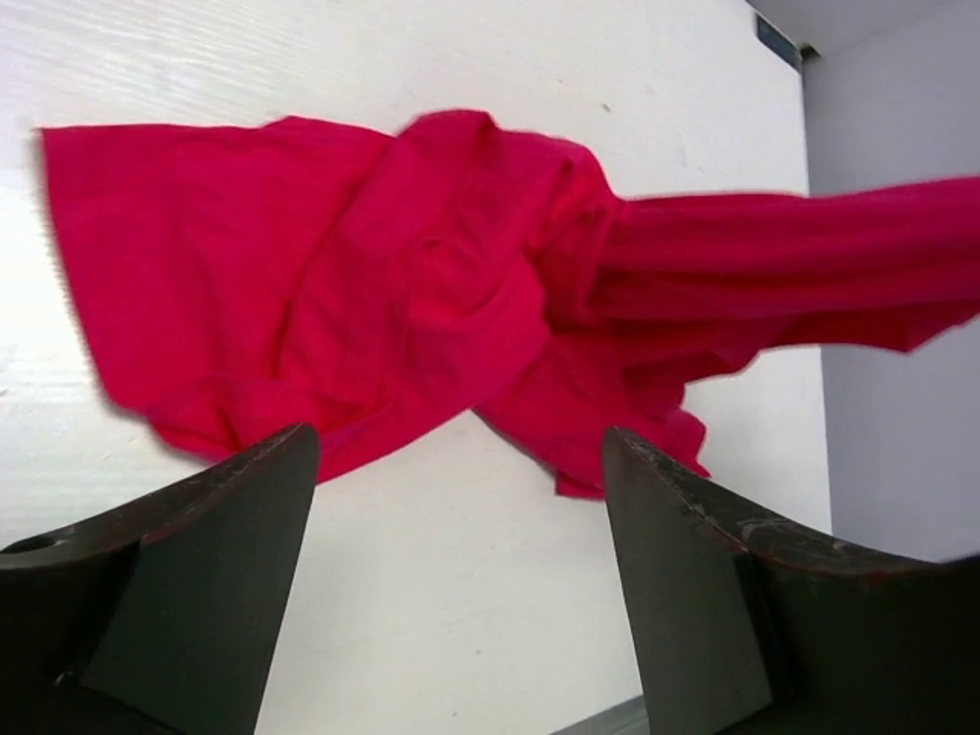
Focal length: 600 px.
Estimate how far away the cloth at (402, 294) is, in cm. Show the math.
True size: about 40.8 cm
Edges: (68, 273), (940, 330)
Size in the image = sqrt((940 - 68)^2 + (330 - 273)^2) = 874 px
Depth = focal length * true size / size in the image = 600 * 40.8 / 874 = 28.0 cm
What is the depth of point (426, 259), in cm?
31.7
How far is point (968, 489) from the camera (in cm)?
67.1
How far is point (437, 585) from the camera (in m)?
0.366
